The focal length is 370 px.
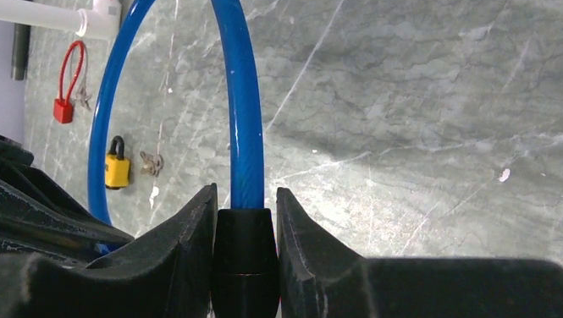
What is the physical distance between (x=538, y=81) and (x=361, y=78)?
0.103 metres

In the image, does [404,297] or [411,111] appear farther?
[411,111]

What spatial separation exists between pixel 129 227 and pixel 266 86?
1.009 feet

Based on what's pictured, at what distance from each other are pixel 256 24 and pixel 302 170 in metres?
0.135

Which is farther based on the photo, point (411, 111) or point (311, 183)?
point (311, 183)

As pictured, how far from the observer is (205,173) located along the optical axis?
384 mm

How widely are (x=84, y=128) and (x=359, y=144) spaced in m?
0.472

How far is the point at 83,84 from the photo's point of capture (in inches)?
21.62

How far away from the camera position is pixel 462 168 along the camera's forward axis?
231mm

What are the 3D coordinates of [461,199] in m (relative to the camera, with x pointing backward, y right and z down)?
(-0.233, 0.111, 0.025)

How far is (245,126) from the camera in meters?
0.137

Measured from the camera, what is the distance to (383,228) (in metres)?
0.266

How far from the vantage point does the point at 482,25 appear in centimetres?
21.6

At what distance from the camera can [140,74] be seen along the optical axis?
1.458 feet

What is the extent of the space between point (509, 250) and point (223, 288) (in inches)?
7.14

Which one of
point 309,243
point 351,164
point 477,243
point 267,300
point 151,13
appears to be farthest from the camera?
point 151,13

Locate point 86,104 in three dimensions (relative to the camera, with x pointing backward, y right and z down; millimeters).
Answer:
(-548, -302, -84)

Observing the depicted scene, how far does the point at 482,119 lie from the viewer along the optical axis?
0.221 metres

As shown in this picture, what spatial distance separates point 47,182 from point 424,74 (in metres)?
0.241

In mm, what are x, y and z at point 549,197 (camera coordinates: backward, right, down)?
(-205, 144, 21)

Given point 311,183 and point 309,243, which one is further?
point 311,183

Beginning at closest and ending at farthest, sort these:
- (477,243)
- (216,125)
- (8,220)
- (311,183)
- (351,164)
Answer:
1. (8,220)
2. (477,243)
3. (351,164)
4. (311,183)
5. (216,125)

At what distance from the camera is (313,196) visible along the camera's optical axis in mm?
301
